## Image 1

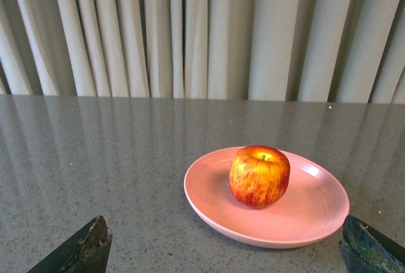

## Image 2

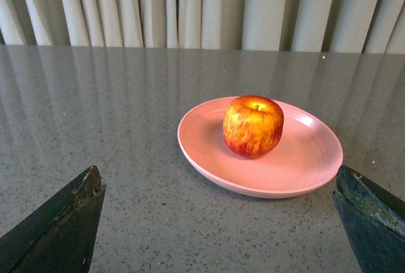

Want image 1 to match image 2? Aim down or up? Down.
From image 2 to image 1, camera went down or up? Up.
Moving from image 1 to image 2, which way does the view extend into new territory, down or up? Down.
